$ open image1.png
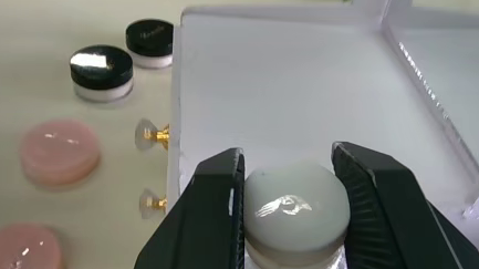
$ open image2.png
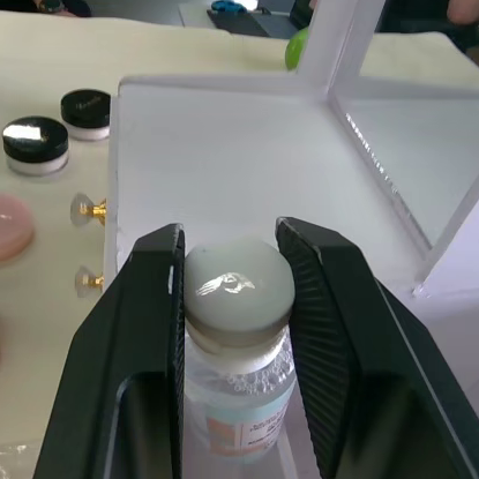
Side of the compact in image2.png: left.
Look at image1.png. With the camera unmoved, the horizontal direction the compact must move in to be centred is right.
